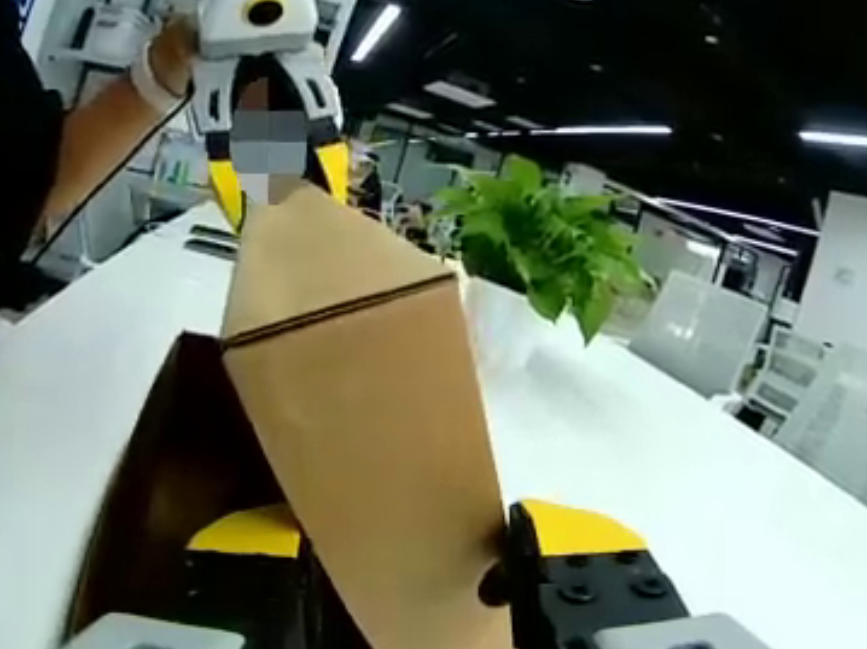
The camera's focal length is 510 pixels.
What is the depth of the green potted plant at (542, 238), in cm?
76.3
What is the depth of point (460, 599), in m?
0.100
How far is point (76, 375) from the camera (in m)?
0.401
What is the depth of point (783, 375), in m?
2.421
